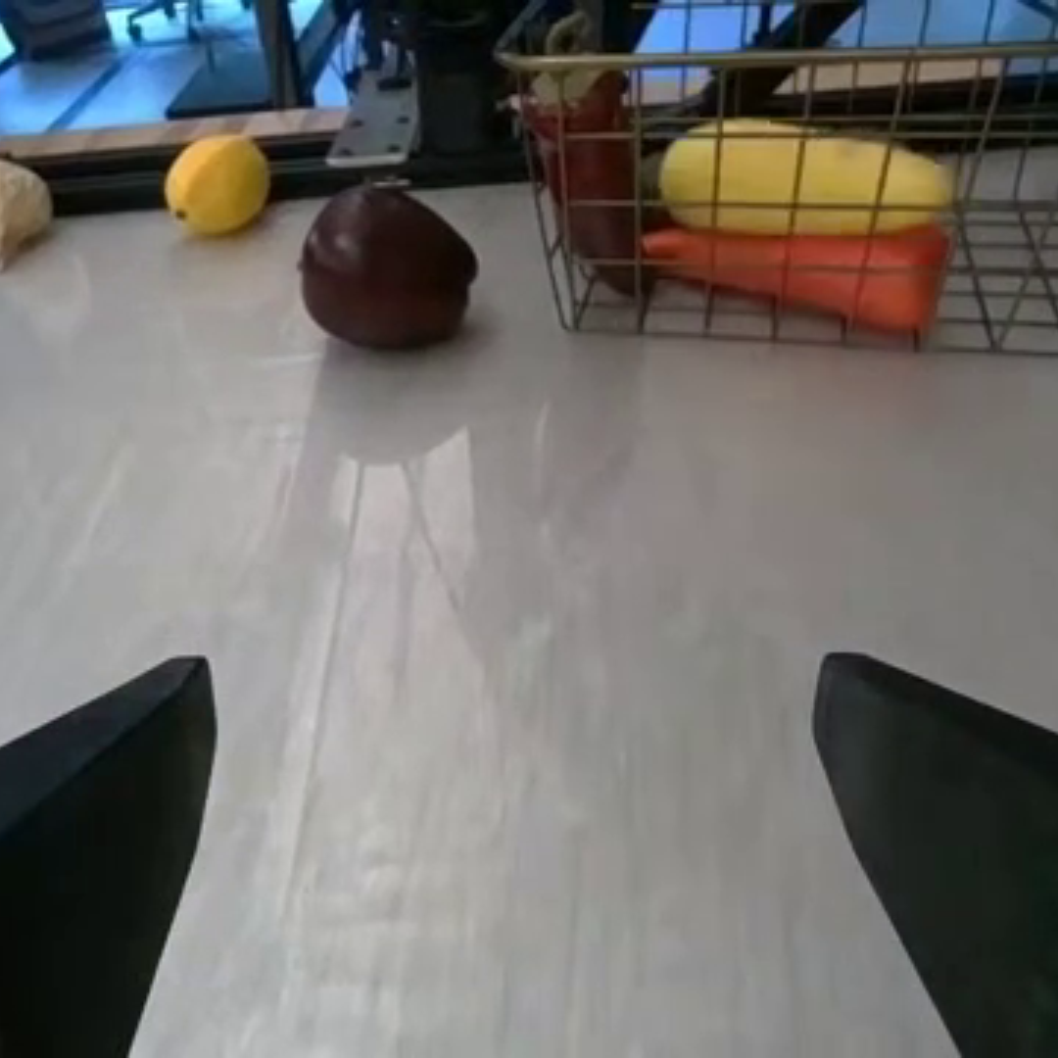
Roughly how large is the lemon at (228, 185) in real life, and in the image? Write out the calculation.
Actual size ≈ 5.7 cm
Opposite edges: (166, 185), (268, 185)
Apparent size = 268 - 166 = 102 px
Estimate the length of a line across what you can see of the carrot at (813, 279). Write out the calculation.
Actual size ≈ 10.3 cm
Opposite edges: (683, 279), (941, 279)
Apparent size = 941 - 683 = 258 px
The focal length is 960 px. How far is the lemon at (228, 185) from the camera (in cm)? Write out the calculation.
Depth = focal length * actual size / apparent size = 960 * 5.7 / 102 = 53.6 cm
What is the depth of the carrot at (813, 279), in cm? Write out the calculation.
Depth = focal length * actual size / apparent size = 960 * 10.3 / 258 = 38.3 cm
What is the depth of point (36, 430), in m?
0.41
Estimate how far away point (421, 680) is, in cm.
28.4
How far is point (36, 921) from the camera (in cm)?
7.0
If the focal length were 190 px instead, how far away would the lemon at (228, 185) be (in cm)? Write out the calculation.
Depth = focal length * actual size / apparent size = 190 * 5.7 / 102 = 10.6 cm
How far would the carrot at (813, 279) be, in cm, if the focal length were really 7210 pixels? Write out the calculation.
Depth = focal length * actual size / apparent size = 7210 * 10.3 / 258 = 287.8 cm
